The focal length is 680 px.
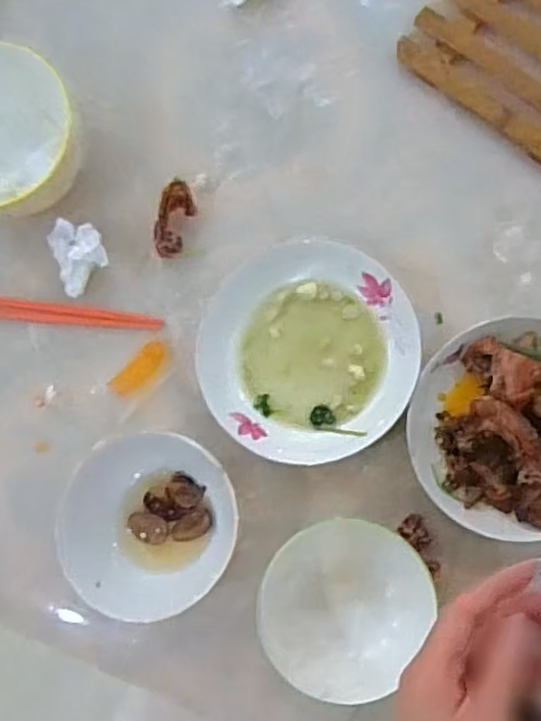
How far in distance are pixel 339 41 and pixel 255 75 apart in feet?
0.26

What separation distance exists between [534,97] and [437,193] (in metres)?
0.10

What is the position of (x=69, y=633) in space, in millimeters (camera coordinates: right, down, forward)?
(-162, 225, 563)

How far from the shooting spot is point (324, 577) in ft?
1.66

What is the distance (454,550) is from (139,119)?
44.3cm

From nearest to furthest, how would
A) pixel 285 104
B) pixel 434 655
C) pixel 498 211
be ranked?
pixel 434 655 < pixel 498 211 < pixel 285 104

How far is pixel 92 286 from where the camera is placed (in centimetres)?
60.7

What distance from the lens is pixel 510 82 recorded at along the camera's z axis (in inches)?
21.89

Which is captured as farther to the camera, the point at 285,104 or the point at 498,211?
the point at 285,104

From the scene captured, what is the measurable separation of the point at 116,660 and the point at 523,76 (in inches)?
22.65

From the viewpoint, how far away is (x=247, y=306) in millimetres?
559

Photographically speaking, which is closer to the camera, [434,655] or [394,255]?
[434,655]

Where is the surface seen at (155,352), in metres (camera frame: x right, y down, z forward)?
(-0.090, -0.003, 0.578)

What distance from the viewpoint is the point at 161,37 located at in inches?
25.23

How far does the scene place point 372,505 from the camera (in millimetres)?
521

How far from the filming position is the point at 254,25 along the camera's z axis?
24.60 inches

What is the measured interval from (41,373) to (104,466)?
0.12 m

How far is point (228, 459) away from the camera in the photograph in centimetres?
55.3

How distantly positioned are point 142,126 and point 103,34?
3.20 inches

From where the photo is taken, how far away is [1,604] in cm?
57.5

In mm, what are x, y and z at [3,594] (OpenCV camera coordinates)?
(-215, 194, 576)

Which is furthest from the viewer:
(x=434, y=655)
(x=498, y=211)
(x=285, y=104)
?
(x=285, y=104)

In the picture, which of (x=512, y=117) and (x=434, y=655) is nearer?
(x=434, y=655)
